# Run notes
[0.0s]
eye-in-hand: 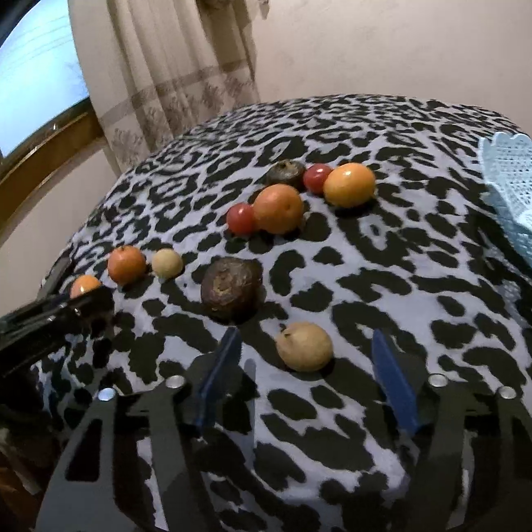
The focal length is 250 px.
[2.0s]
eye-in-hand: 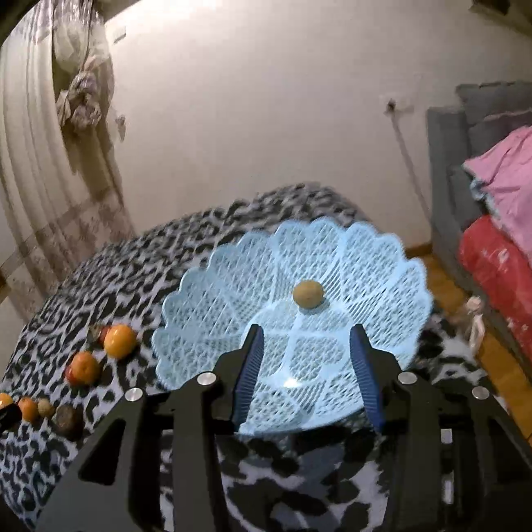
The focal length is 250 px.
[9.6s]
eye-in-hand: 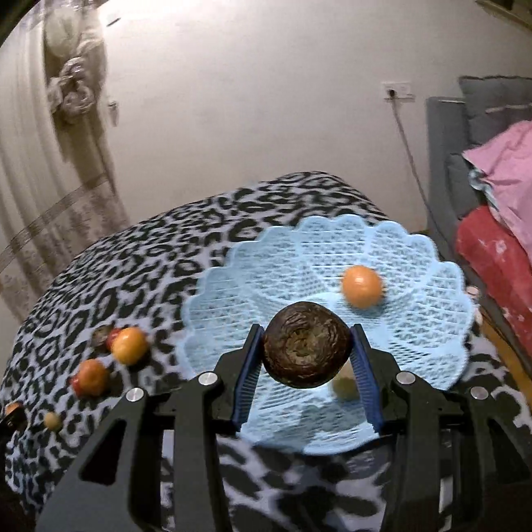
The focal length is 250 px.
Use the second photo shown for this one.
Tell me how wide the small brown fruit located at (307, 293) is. 2.9 cm
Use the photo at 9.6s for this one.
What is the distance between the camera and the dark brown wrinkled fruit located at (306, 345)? 10.3 cm
